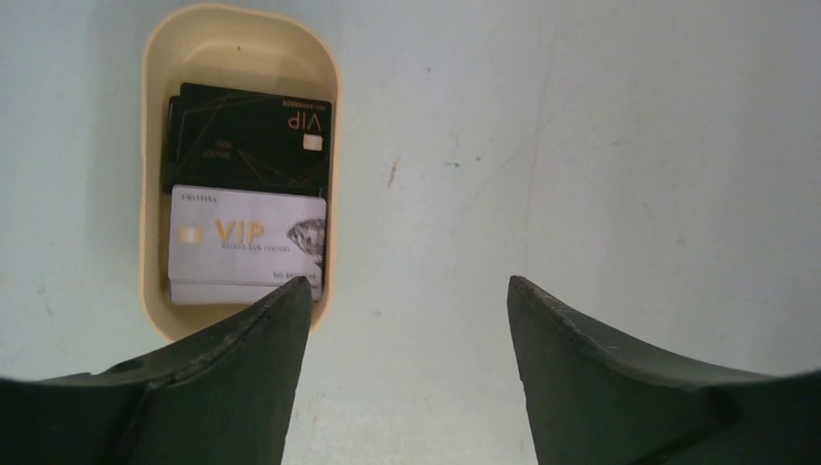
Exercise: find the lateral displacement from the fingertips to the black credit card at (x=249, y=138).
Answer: left 3.7 in
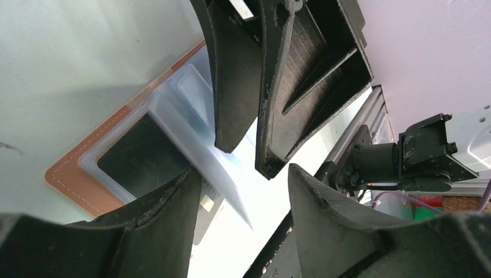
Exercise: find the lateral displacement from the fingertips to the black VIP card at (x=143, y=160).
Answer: left 2.4 in
